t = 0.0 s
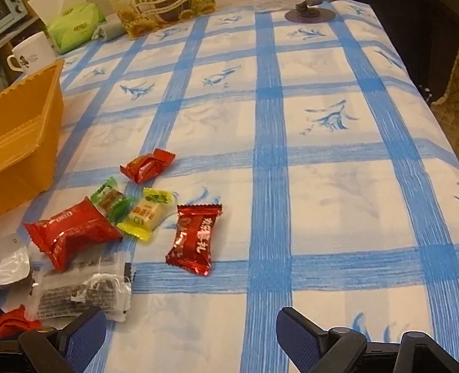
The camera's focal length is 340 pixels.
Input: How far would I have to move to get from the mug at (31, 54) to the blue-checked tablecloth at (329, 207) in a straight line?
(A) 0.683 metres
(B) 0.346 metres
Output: (A)
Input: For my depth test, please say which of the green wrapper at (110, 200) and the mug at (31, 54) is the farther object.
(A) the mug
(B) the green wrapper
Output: (A)
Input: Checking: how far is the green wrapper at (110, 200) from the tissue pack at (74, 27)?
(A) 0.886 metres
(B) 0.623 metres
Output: (B)
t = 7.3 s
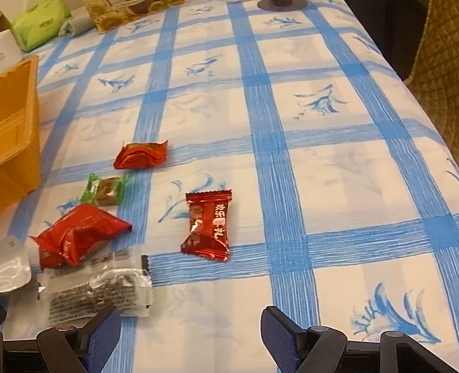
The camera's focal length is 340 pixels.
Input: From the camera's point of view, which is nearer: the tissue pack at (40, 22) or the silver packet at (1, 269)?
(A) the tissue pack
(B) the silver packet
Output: (B)
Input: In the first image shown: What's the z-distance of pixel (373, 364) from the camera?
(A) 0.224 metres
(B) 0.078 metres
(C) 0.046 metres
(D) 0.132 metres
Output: (B)
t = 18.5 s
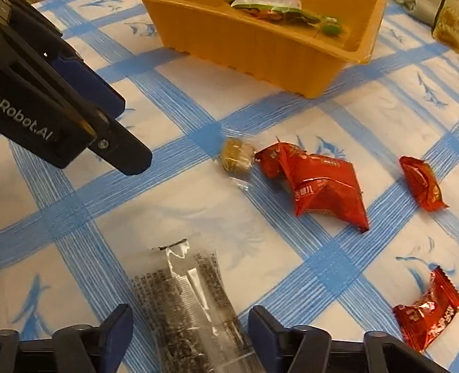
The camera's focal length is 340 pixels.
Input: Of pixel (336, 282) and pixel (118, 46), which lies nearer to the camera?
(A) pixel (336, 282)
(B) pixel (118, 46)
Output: (A)
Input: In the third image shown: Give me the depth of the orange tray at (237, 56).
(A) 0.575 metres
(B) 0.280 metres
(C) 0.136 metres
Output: (B)
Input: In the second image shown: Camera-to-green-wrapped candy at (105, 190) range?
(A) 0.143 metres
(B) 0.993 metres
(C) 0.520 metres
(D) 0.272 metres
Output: (D)
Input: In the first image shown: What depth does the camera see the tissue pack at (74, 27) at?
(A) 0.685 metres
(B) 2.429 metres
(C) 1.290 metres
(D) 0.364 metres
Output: (A)
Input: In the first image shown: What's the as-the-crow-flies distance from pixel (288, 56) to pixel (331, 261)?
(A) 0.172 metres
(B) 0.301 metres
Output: (B)
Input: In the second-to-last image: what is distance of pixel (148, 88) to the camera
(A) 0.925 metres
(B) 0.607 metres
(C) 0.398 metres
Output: (C)
